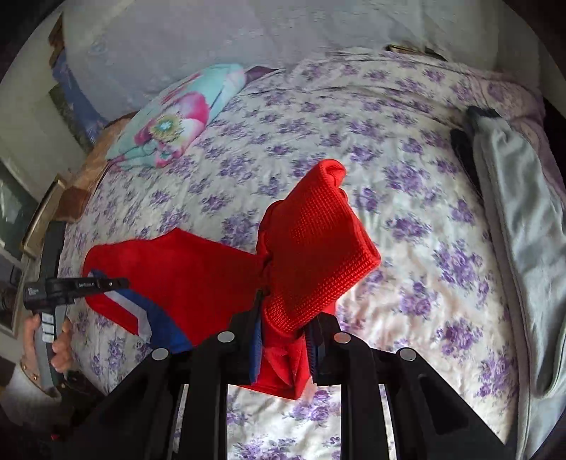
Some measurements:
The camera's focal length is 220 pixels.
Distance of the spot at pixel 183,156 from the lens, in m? 0.470 meters, roughly.
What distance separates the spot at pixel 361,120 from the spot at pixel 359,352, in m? Roughly 0.473 meters.
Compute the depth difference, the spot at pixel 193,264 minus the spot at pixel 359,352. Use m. Approximately 0.240 meters.
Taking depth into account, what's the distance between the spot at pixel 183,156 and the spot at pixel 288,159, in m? Estimated: 0.279 meters.
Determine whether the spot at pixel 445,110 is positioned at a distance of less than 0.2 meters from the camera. No
